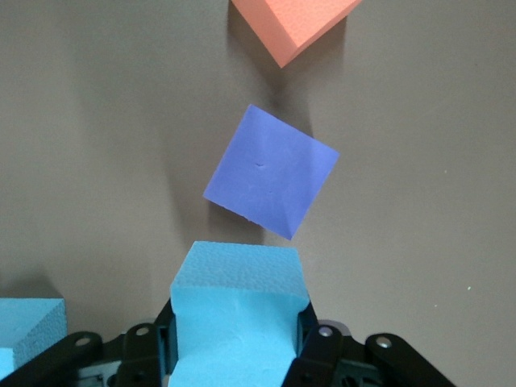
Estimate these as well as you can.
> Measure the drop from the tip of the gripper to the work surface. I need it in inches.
3.6
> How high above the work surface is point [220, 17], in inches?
0.0
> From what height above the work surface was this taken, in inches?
9.4
